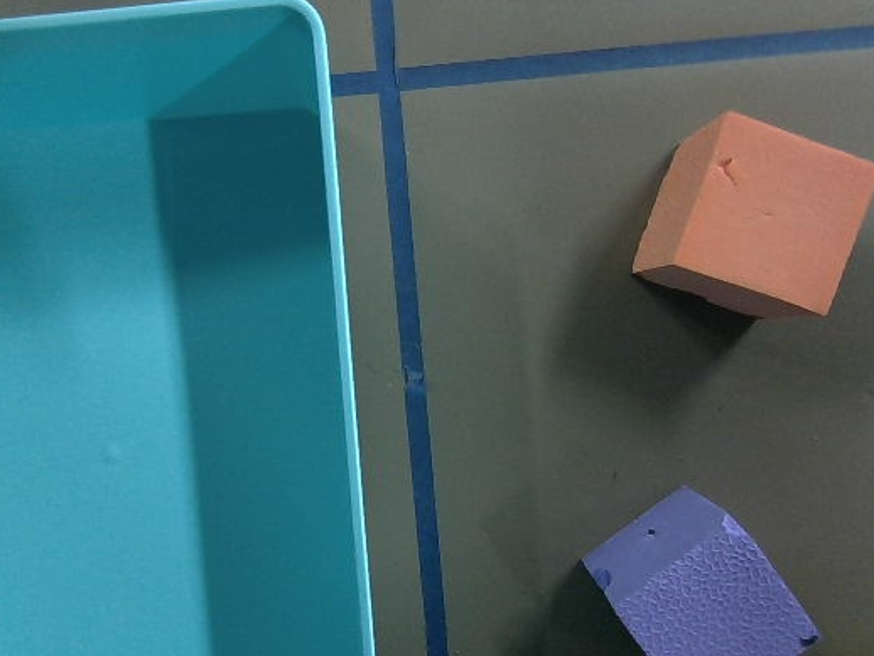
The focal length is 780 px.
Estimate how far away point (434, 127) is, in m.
0.352
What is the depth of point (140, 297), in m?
0.359
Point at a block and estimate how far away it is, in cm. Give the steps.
Pixel: (760, 211)
Endpoints: (661, 184), (850, 253)
Size in pixels = √((850 − 661)² + (253 − 184)²) = 201 px
Actual size ≈ 8.1 cm
Distance = focal length × actual size / size in pixels = 780 × 8.1 / 201 = 31.4 cm
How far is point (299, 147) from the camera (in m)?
0.353
